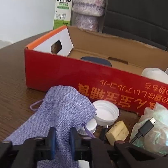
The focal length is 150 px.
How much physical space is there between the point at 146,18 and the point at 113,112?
43.9 centimetres

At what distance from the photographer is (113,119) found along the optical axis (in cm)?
19.7

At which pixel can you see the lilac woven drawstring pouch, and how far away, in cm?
(62,108), 13.1 cm

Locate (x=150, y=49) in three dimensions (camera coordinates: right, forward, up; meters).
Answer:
(0.188, 0.392, 0.097)

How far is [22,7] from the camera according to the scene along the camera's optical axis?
0.750 m

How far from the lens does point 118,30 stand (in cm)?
54.4

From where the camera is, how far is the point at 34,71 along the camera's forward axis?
9.04 inches

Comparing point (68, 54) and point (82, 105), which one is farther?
point (68, 54)

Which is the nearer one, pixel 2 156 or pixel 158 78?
pixel 2 156

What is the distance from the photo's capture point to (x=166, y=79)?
279mm

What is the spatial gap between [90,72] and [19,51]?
0.875ft

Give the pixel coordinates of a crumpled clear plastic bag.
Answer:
(159, 127)

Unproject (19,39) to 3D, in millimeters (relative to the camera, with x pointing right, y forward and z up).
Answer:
(-389, 856, 284)

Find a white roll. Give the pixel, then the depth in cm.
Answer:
(156, 74), 29.2 cm

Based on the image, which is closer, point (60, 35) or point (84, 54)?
point (60, 35)

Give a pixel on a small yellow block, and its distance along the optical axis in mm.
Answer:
[117, 130], 180 mm

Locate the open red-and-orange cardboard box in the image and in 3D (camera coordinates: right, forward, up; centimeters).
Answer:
(114, 78), at (4.2, 21.0, 0.8)

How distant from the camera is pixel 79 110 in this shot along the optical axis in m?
0.139

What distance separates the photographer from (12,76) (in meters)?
0.275

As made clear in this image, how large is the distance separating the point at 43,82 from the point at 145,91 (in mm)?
156

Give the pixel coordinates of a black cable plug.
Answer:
(144, 128)

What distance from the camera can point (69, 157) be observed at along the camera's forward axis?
11.2 centimetres

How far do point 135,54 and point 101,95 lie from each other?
23.7 centimetres
